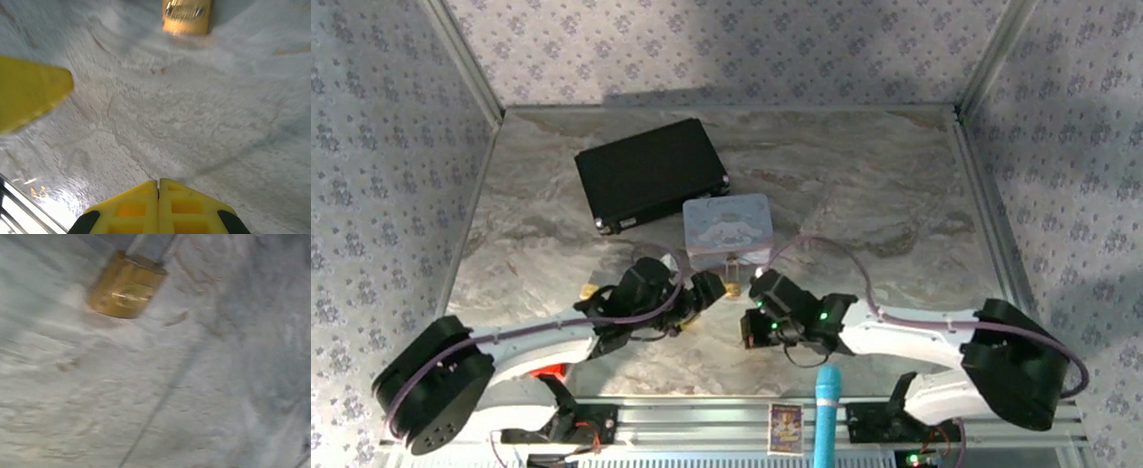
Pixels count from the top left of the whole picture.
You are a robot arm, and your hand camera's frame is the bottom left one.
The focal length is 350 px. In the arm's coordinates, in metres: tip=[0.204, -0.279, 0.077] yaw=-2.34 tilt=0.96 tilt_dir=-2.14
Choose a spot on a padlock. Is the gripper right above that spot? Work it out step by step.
Padlock: pixel (127, 285)
Spot straight below the gripper: (14, 400)
Gap right in the picture ≈ 0.042 m
Gap up in the picture ≈ 0.038 m
Picture right, in the arm's axes = (cos(yaw), sin(yaw)) = (cos(-2.34), sin(-2.34)) = (-0.696, -0.718)
Picture up, in the arm's axes = (-sin(yaw), cos(yaw)) = (0.718, -0.696)
Move = gap right × picture right + gap up × picture up = 0.042 × (-0.696, -0.718) + 0.038 × (0.718, -0.696) = (-0.002, -0.057) m
Target = tip + move = (0.204, -0.279) + (-0.002, -0.057) = (0.202, -0.336) m
Distance to move = √((-0.002)² + (-0.057)²) = 0.057 m
Lined up (within 0.02 m)? 0.057 ≥ 0.02, so no
